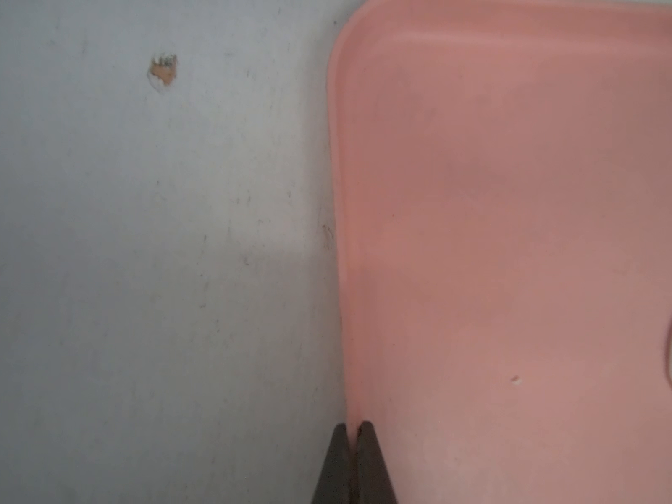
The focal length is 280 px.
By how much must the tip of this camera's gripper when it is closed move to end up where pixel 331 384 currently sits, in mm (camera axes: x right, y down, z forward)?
(0, -10, 6)

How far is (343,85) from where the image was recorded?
0.370ft

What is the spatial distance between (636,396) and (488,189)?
0.304 feet

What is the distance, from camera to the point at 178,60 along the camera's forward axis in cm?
10.4

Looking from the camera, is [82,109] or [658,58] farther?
[658,58]

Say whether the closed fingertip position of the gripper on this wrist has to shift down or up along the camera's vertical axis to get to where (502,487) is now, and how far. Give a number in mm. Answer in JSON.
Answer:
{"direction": "down", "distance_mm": 24}

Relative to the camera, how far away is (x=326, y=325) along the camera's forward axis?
100 mm

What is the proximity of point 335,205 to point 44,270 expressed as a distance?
3.87 inches

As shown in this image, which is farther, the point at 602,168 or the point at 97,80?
the point at 602,168

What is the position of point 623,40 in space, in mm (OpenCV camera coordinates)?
(121, -84, 124)

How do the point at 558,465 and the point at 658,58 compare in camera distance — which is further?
the point at 658,58

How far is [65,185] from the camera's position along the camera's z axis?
9.4 centimetres

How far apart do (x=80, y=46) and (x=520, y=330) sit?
18.7 centimetres

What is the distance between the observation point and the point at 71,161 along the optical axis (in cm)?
9.5

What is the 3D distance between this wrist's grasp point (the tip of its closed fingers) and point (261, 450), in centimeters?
2.6

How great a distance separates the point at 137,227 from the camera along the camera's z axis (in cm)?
9.6

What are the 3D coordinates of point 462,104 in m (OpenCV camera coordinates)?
(0.051, -0.055, 0.117)

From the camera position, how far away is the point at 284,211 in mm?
102

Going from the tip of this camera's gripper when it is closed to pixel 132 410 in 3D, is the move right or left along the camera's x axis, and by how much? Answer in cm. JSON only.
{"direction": "left", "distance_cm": 6.5}

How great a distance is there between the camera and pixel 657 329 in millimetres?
112

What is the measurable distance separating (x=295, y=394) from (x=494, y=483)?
0.250 feet

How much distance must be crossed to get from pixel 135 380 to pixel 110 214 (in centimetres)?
5.3

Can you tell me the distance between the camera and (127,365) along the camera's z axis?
90 mm

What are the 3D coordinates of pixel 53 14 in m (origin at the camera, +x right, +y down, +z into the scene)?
(-0.099, -0.078, 0.100)

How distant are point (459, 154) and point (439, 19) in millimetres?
50
